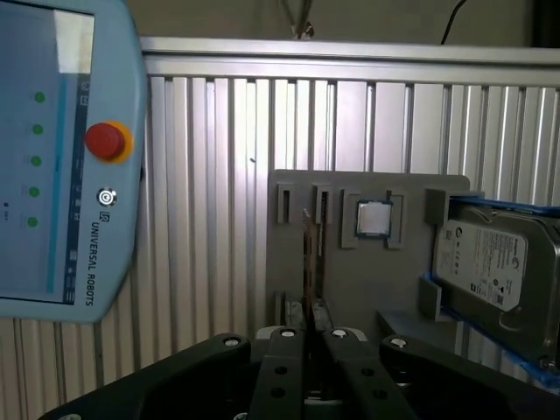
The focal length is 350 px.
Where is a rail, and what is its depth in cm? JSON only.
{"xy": [350, 61], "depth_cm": 34.1}
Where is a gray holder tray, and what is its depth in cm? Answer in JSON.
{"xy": [376, 290], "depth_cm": 36.0}
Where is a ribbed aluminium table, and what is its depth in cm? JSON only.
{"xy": [211, 175], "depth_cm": 34.5}
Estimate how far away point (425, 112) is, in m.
0.348
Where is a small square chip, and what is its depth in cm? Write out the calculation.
Position in the image: (375, 220)
Opposite edges: (372, 236), (375, 201)
Span in pixels = √((375 − 372)² + (236 − 201)²) = 35 px
Physical span ≈ 3.5 cm
Distance from the camera = focal length × physical span ÷ span in pixels = 350 × 3.5 ÷ 35 = 35.0 cm
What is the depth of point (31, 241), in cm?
31.4
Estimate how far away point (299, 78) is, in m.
0.339
